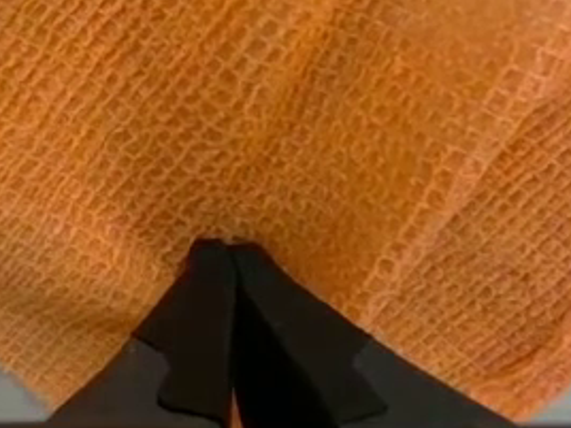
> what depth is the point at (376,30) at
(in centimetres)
9.1 cm
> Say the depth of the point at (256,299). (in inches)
3.5 in
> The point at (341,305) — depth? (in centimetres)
10.4 cm
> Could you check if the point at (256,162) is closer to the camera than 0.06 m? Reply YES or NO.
NO
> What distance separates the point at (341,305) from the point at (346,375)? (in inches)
1.3 in
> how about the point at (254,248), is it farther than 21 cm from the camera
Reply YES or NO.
NO
